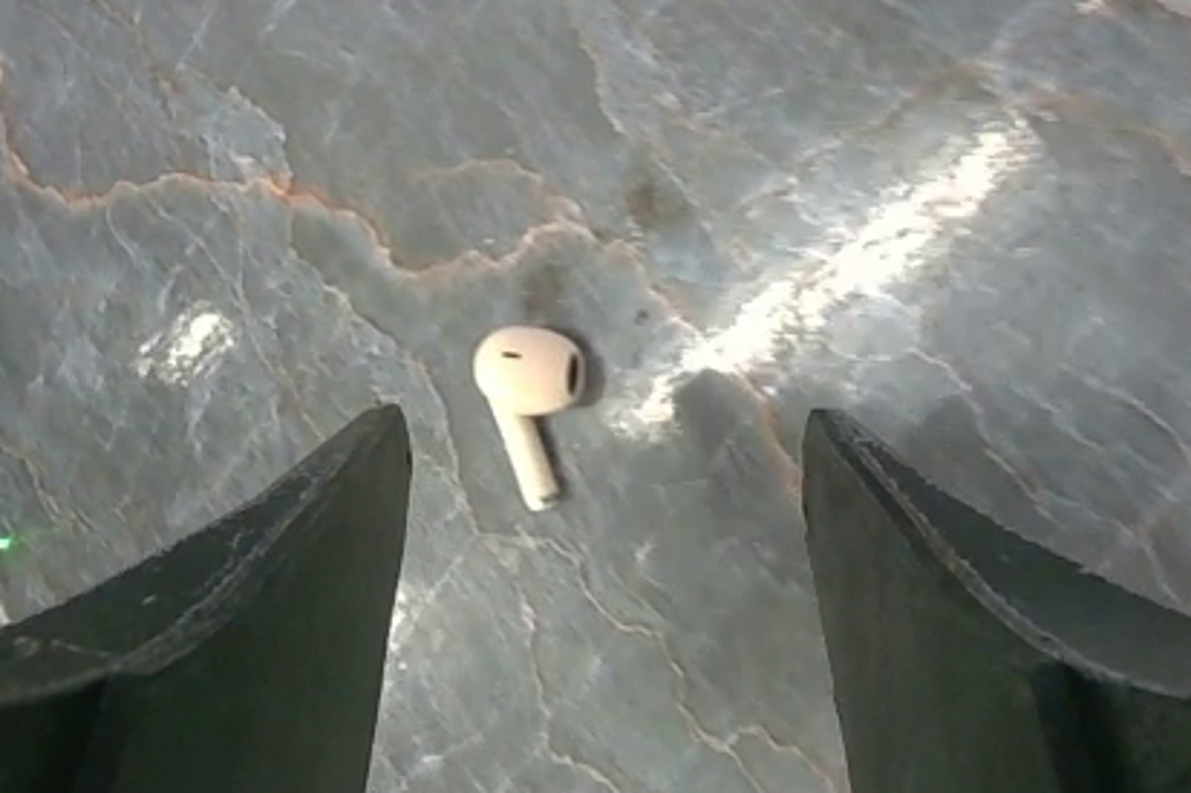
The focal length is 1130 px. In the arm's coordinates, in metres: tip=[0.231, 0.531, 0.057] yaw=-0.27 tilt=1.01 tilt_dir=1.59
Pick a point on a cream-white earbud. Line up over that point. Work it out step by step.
Cream-white earbud: at (526, 367)
Where the gripper would land: (712, 428)
Gap right in the image ≈ -0.029 m
Gap up in the image ≈ 0.011 m
Image right, in the arm's axes = (cos(yaw), sin(yaw)) = (cos(-0.27), sin(-0.27)) = (0.964, -0.267)
Image up, in the arm's axes = (-sin(yaw), cos(yaw)) = (0.267, 0.964)
Move = gap right × image right + gap up × image up = -0.029 × (0.964, -0.267) + 0.011 × (0.267, 0.964) = (-0.025, 0.018) m
Goal = tip + move = (0.231, 0.531) + (-0.025, 0.018) = (0.206, 0.549) m
Length of the move = √((-0.025)² + 0.018²) = 0.031 m
Lined up to begin with (within 0.02 m)? 0.031 ≥ 0.02, so no
